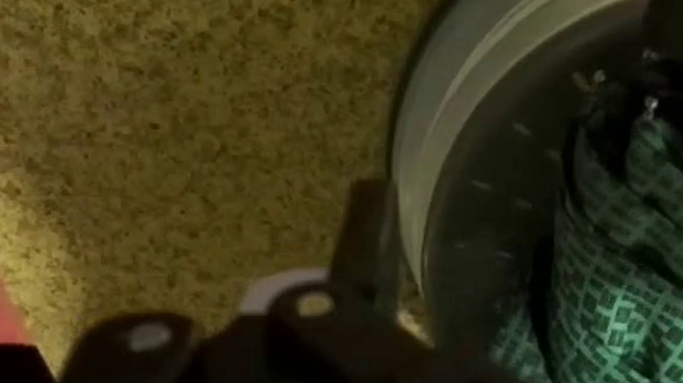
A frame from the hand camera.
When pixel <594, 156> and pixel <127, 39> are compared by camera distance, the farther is pixel <127, 39>.
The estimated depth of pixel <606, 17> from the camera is 269 mm.
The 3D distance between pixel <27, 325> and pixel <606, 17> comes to 325 mm.
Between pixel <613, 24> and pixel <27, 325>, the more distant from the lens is pixel <27, 325>.
